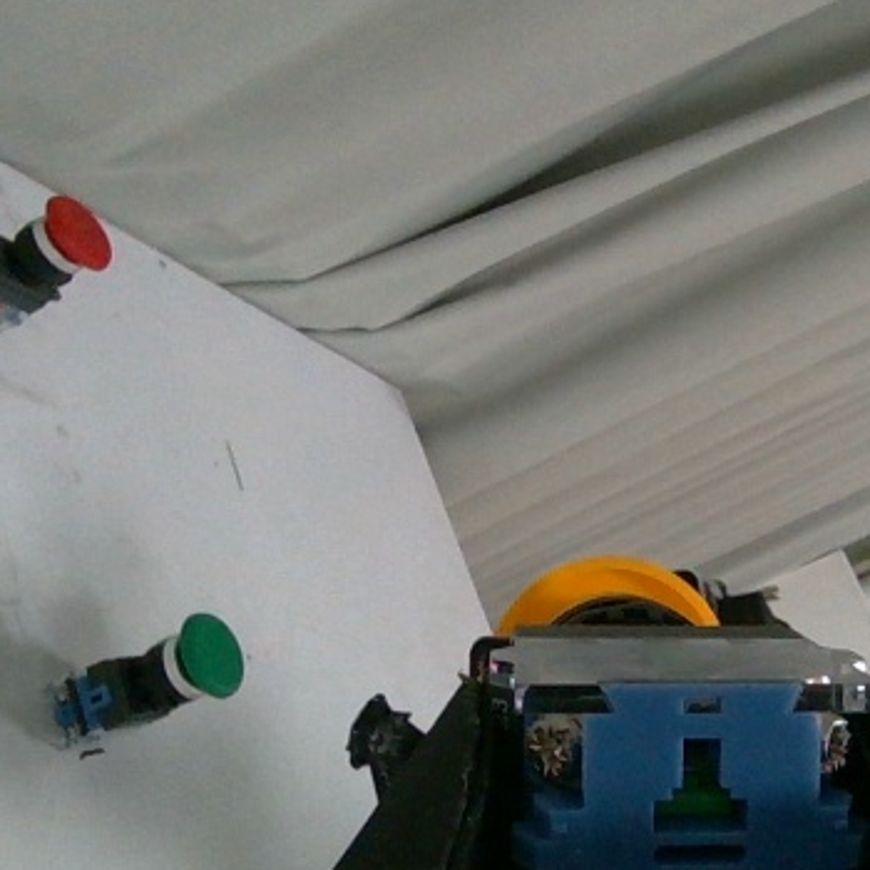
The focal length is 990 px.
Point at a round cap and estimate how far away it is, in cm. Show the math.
Location: (207, 647)
Edge pixels: (210, 615), (210, 694)
Size in pixels = 694 - 615 = 79 px
Actual size ≈ 3.4 cm
Distance = focal length * actual size / size in pixels = 990 * 3.4 / 79 = 42.6 cm
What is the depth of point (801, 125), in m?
0.792
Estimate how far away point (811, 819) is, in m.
0.084
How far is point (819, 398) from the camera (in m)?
1.305
